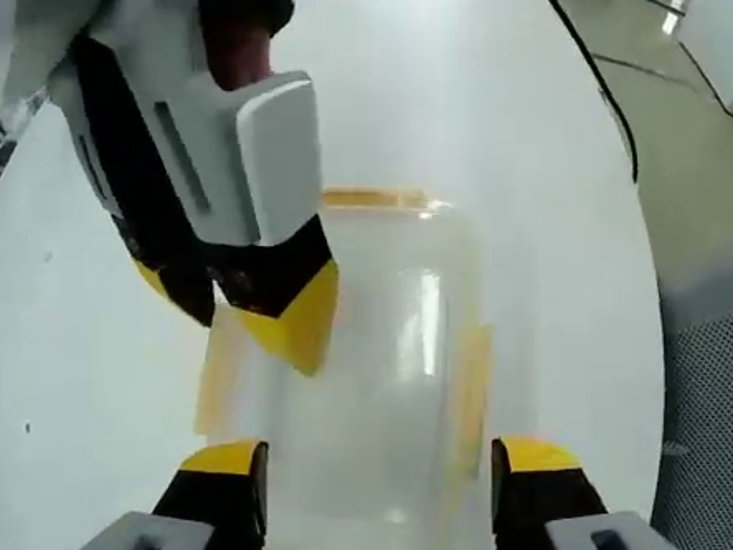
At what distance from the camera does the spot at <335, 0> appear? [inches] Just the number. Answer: 14.6
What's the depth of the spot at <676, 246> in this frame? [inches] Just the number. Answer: 37.7
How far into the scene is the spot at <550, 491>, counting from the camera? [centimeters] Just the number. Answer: 6.5
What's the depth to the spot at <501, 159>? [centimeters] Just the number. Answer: 23.6
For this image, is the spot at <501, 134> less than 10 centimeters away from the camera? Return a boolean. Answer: False
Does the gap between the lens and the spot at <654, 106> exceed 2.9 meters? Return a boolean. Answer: False
